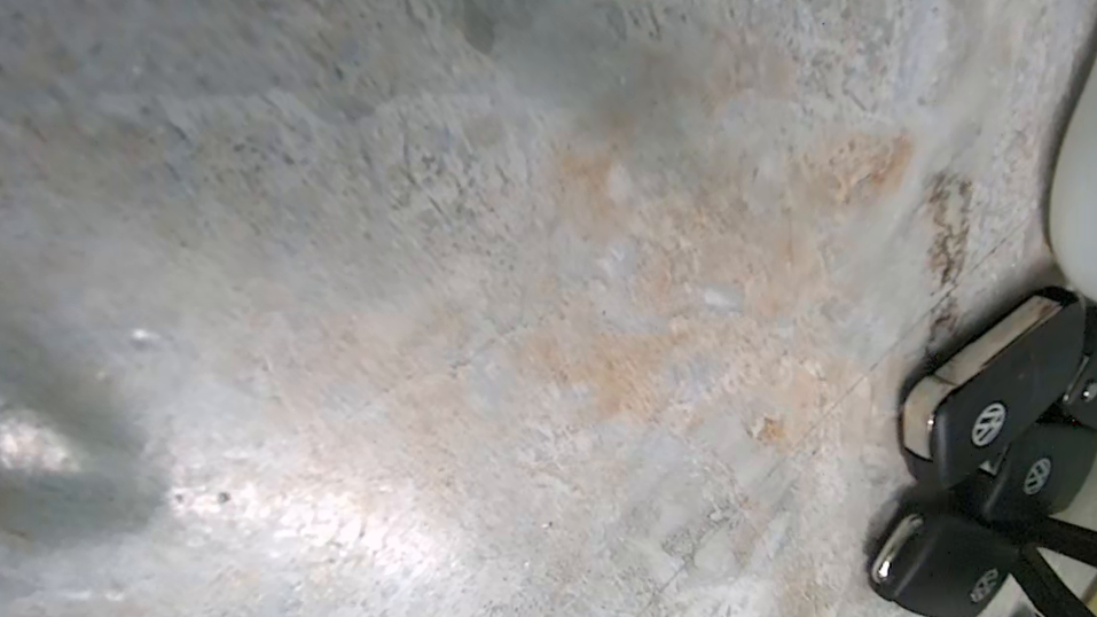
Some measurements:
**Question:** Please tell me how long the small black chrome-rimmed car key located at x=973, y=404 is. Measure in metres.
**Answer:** 0.063

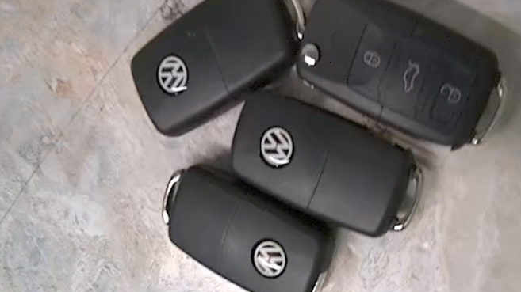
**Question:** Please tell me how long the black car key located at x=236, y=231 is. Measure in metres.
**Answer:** 0.066

